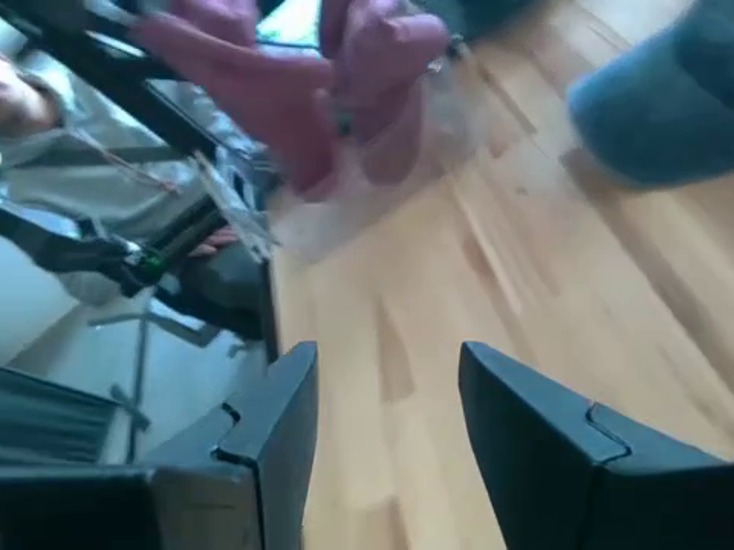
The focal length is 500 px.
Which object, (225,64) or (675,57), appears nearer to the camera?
(675,57)

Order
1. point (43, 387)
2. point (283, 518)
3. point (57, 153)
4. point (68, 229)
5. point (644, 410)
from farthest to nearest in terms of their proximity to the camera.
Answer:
point (43, 387)
point (57, 153)
point (68, 229)
point (644, 410)
point (283, 518)

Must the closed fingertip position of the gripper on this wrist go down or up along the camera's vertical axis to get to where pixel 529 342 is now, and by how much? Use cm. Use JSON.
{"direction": "down", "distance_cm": 3.0}

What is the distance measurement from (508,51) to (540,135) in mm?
133

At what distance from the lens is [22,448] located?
1831 millimetres

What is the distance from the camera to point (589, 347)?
33.5 centimetres

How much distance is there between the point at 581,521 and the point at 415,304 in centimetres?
37.5

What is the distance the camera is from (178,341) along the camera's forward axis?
216.9 centimetres

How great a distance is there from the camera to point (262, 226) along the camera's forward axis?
61.5cm

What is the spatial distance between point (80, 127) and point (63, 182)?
14.4 centimetres

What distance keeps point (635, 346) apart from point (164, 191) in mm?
1164

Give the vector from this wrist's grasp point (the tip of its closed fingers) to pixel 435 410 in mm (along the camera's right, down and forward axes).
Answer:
(45, 84, 270)

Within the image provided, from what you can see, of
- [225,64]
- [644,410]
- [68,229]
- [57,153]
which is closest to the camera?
[644,410]

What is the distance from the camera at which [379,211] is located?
52.1 cm

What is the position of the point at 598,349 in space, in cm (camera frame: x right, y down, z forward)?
(15.3, 4.9, 33.1)

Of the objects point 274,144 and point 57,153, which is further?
point 57,153

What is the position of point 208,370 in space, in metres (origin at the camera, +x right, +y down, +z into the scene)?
(-0.623, 0.376, 1.926)

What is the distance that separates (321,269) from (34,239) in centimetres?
39.7

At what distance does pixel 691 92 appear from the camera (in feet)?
1.075

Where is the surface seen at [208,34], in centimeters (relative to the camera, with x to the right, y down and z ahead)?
(-12.6, -19.1, 38.8)

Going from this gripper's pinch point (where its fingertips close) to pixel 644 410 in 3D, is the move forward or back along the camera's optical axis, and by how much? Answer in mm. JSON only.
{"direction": "forward", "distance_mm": 190}

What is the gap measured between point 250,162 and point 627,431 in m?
0.615

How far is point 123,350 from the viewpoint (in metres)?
2.458

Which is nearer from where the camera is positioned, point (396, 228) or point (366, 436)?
point (366, 436)

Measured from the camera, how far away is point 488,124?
486 mm

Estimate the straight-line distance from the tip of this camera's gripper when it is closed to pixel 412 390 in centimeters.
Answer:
30.0

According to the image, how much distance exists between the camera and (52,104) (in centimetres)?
110.8
